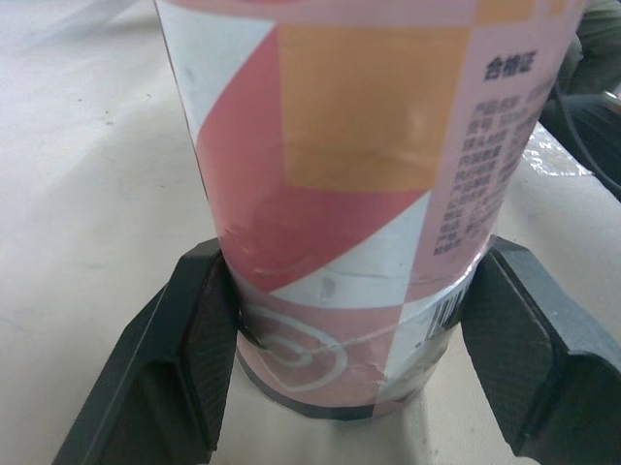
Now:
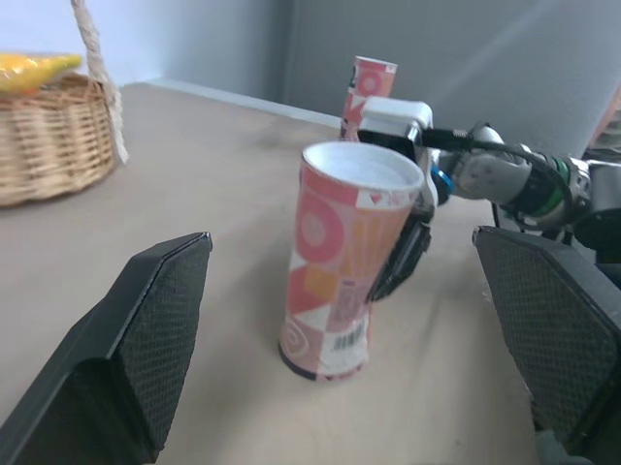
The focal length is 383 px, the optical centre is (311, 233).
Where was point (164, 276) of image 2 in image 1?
on the gripper
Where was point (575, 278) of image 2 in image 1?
on the gripper
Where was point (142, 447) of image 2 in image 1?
on the gripper
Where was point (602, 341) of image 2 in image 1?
on the gripper
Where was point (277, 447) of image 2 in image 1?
out of view
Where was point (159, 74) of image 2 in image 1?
out of view
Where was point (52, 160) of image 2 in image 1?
out of view
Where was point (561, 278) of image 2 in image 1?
on the gripper
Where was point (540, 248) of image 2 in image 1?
on the gripper
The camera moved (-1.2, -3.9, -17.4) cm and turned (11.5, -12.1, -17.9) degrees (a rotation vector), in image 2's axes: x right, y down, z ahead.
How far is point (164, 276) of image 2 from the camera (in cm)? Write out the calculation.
Same point in image 1: it moves with the camera, so can't triangulate
Depth ≈ 7.2 cm
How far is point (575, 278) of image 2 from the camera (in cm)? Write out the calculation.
Same point in image 1: it moves with the camera, so can't triangulate
Depth ≈ 6.7 cm
